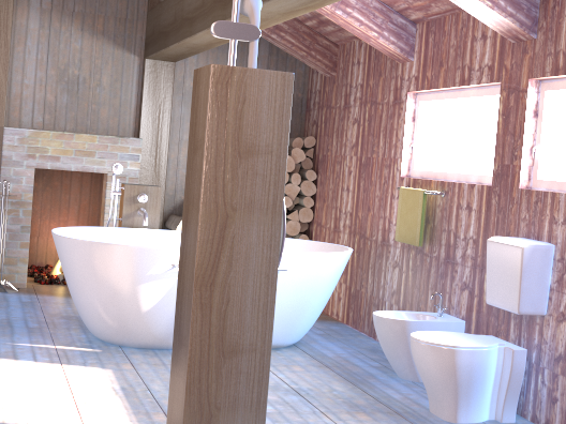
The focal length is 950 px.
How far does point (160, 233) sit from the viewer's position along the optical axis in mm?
6689

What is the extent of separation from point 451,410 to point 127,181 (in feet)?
13.5

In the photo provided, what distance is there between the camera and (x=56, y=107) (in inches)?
313

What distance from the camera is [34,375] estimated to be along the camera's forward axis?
16.2ft

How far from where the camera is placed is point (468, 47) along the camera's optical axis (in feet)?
18.7

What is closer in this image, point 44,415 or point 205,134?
point 205,134

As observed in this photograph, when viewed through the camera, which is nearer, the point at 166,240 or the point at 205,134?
the point at 205,134

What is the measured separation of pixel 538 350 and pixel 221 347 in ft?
8.04

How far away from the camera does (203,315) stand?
2.83 m

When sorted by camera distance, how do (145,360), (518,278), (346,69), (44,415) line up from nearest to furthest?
(44,415)
(518,278)
(145,360)
(346,69)

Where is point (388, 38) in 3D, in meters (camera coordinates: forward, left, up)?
(6.37, -0.71, 1.17)

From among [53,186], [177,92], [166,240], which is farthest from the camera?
[53,186]

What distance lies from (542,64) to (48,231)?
5.65 metres

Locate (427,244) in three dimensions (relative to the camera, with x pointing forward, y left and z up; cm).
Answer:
(607, -92, -21)

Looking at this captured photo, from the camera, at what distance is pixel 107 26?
8024mm

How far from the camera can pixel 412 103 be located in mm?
6515

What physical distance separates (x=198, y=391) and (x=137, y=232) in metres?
3.89

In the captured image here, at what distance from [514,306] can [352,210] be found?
276cm

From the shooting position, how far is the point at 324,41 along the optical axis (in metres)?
7.85

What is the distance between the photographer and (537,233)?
486 centimetres

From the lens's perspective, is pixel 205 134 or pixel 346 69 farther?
pixel 346 69

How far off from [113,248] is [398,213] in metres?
1.92

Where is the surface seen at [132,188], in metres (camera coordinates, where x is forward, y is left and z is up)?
(6.70, 1.06, 0.16)
